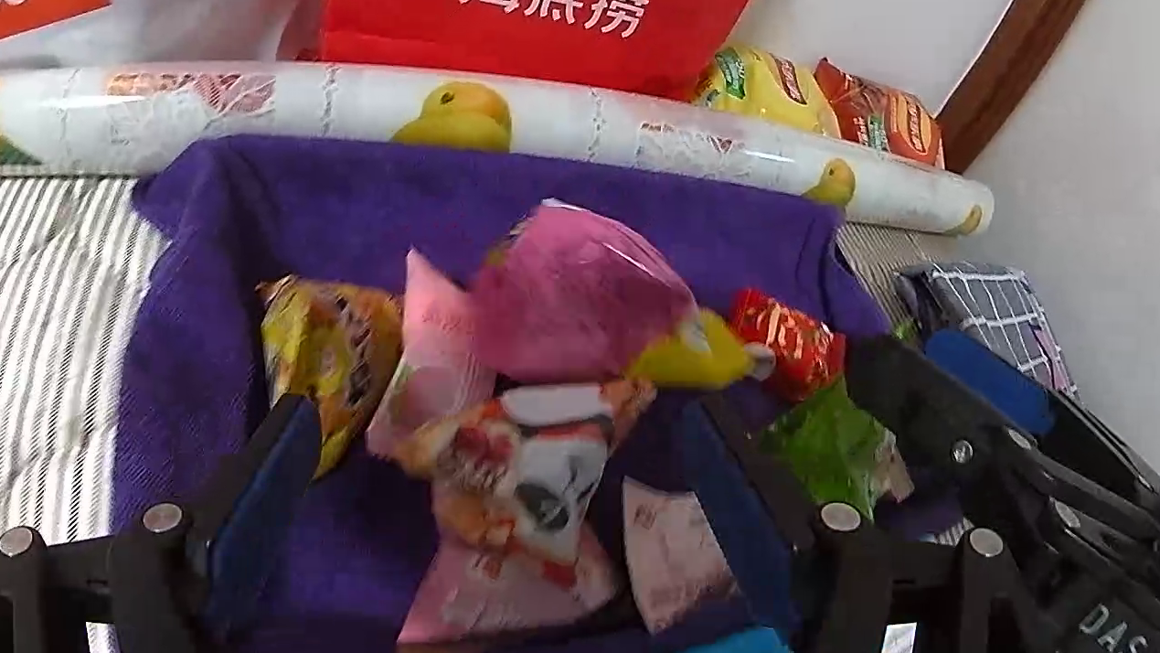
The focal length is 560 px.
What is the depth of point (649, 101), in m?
0.27
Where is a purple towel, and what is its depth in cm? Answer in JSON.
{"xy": [365, 207], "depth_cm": 23.8}
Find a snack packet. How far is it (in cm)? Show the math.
Location: (584, 295)
Opposite edges: (507, 238), (627, 370)
Apparent span = sqrt((627 - 507)**2 + (370 - 238)**2) = 178 px
Actual span ~ 6.1 cm
Depth = focal length * actual span / apparent span = 560 * 6.1 / 178 = 19.2 cm
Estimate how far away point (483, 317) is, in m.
0.18
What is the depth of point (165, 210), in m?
0.21
